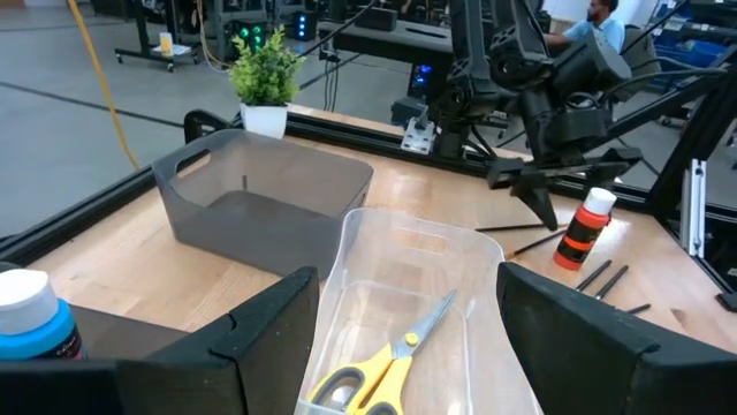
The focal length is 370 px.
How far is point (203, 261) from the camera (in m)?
0.370
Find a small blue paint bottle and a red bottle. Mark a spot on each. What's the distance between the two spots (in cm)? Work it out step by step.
Small blue paint bottle: at (39, 334), depth ≈ 19.1 cm
Red bottle: at (592, 218), depth ≈ 41.6 cm
Offset across the image ≈ 42.4 cm
Depth offset = 41.6 - 19.1 = 22.5 cm
Total distance = sqrt(offset across the image^2 + depth offset^2) = sqrt(42.4^2 + 22.5^2) = 48.0 cm
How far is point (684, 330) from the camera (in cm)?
38.8
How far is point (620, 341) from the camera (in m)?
0.061
